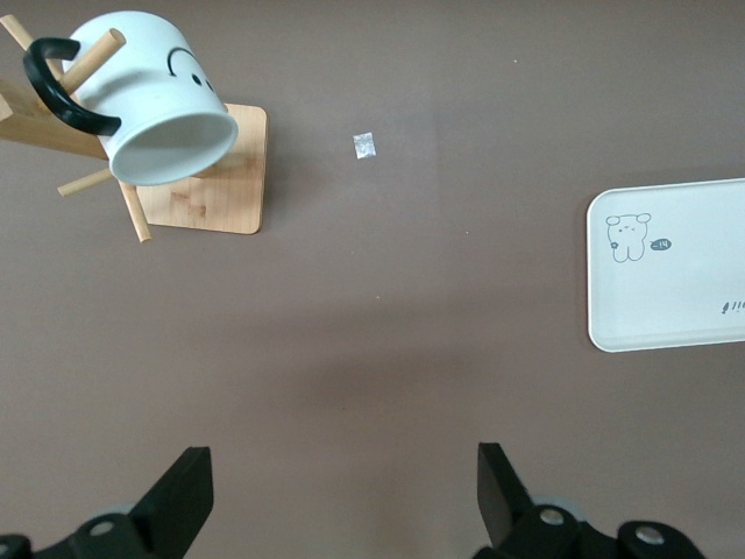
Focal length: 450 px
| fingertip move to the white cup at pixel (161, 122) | left: 13.0 cm, up: 15.5 cm, forward: 14.1 cm |
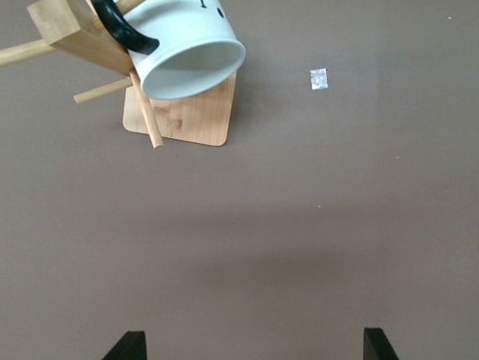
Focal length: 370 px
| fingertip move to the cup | left: 6.5 cm, up: 17.0 cm, forward: 12.4 cm |
